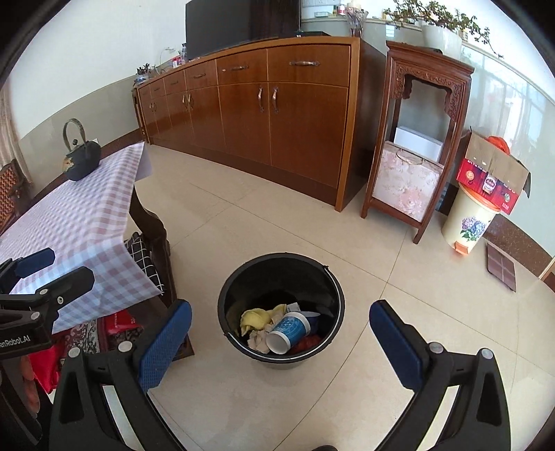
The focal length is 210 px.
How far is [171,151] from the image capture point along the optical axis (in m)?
1.69

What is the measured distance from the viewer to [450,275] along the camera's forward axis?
2.215 ft

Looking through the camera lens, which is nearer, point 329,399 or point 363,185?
point 329,399

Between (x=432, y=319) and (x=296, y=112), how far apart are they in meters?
0.97

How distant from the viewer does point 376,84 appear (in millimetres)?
693

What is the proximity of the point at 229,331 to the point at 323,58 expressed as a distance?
0.89 m

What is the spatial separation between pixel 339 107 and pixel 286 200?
515 mm

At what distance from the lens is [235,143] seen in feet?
3.75

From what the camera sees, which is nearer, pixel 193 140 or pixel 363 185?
pixel 363 185

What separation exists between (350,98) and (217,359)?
957mm

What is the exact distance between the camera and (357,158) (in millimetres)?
854

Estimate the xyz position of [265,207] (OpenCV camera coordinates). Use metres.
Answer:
(-0.071, -0.151, 1.001)

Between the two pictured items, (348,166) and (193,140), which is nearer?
(348,166)

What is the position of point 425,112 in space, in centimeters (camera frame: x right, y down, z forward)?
(72.6, -63.2, 73.5)

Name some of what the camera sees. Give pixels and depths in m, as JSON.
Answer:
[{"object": "black bucket", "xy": [242, 277], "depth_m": 0.450}]

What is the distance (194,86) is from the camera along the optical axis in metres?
1.03

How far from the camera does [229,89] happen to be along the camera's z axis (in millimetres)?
908

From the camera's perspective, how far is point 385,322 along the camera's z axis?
0.09 metres
